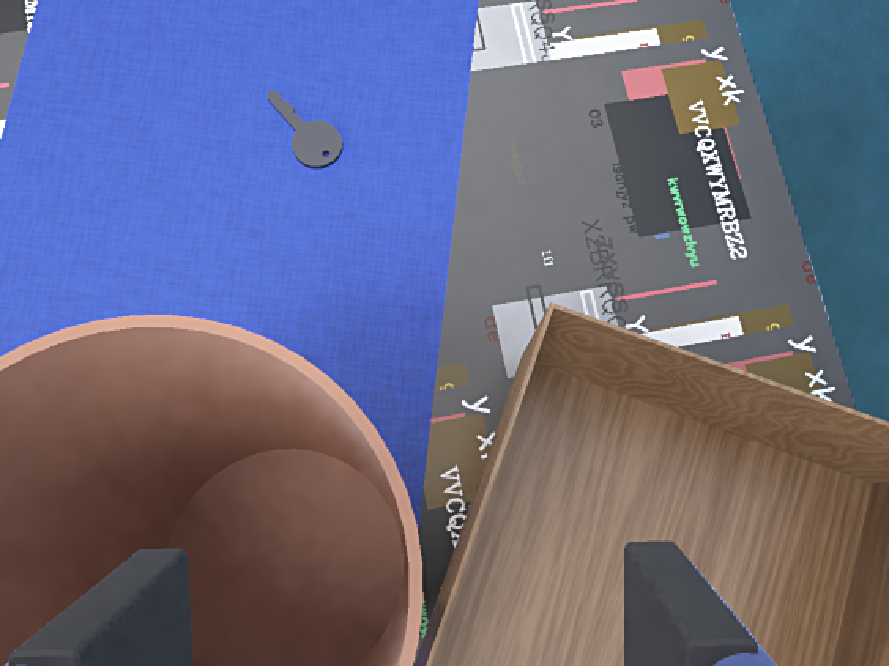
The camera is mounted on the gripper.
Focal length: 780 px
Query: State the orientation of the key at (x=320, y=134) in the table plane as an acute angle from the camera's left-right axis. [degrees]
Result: 59
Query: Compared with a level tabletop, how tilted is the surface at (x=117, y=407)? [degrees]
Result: 89
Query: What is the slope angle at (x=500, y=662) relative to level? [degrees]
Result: 0
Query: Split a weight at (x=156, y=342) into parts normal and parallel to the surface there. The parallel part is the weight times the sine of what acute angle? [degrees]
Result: 90
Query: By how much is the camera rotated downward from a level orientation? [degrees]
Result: 75
